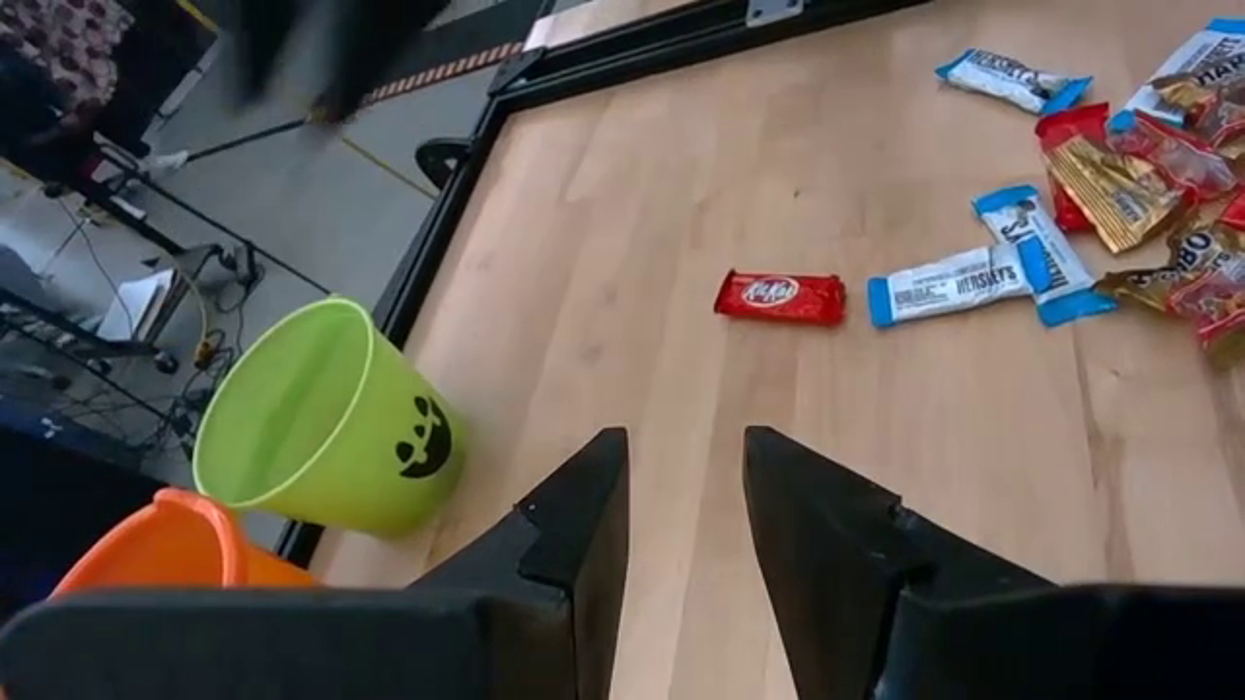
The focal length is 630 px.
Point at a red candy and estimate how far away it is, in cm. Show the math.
Location: (771, 298)
Edges: (719, 294), (845, 301)
Apparent size = √((845 − 719)² + (301 − 294)²) = 126 px
Real size ≈ 8.0 cm
Depth = focal length × real size / apparent size = 630 × 8.0 / 126 = 40.0 cm
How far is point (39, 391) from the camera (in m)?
2.458
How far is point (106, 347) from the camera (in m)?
2.651
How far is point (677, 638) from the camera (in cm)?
32.6
